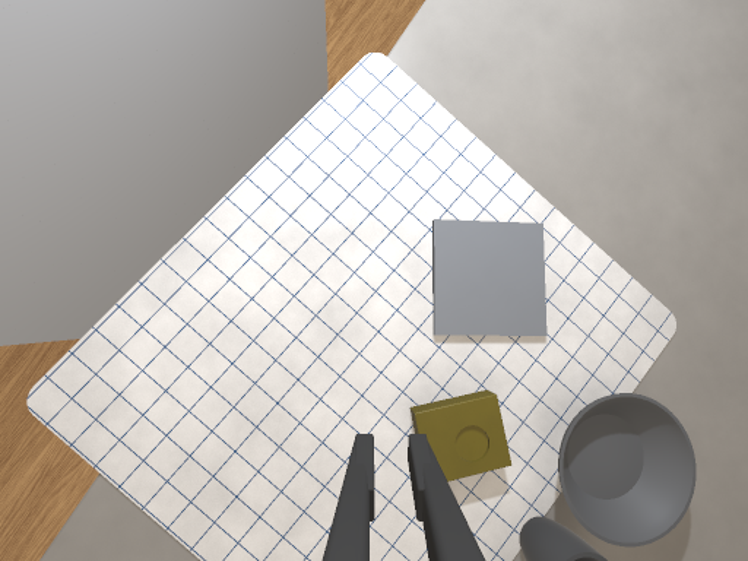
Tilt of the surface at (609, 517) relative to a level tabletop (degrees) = 47
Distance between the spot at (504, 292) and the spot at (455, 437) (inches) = 5.0
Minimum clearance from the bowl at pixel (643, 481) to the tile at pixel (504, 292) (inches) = 2.4
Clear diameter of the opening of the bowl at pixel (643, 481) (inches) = 4.3
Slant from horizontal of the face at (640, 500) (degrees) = 45
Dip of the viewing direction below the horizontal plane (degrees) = 82
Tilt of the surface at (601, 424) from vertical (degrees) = 90
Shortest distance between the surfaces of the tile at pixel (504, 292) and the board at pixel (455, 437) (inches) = 1.8
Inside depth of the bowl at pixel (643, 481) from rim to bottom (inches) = 1.0
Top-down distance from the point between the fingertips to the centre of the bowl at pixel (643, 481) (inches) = 8.5
